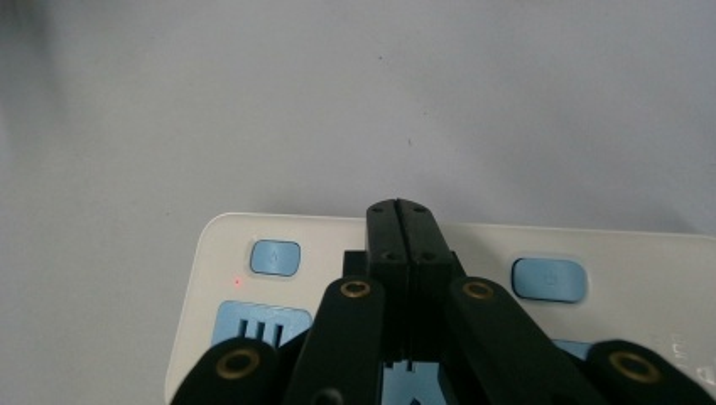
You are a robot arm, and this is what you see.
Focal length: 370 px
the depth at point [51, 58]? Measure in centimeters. 24.1 centimeters
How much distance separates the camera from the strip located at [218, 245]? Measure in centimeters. 13.1 centimeters
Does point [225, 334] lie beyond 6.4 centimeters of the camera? yes
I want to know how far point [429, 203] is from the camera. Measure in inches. 5.7 inches
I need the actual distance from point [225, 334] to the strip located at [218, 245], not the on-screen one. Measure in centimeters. 3.1 centimeters
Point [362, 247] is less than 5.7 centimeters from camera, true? no
